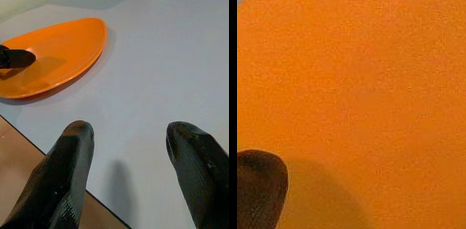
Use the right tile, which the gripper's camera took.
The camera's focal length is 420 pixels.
Q1. From the camera's point of view, is pixel column 307, row 178 or pixel column 344, row 19 farther away?
A1. pixel column 344, row 19

Q2. distance camera pixel column 416, row 63
In cm, please. No need to be exact. Don't use digits.
A2. twelve centimetres

Q3. Given 30 centimetres, is the plate at pixel column 434, row 60 nearer the camera than that?
A3. yes

